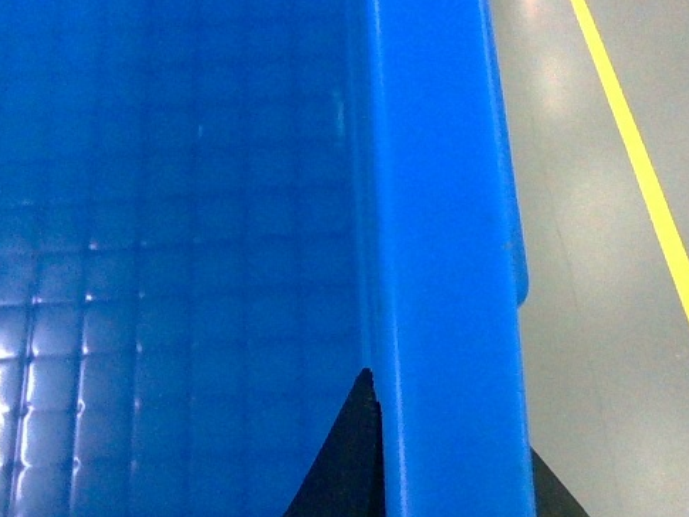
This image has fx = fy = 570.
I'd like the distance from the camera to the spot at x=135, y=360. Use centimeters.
Roughly 22.7 centimeters.

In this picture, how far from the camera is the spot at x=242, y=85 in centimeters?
Roughly 25.4 centimeters.

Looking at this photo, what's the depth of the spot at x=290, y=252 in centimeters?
Roughly 23.4 centimeters.

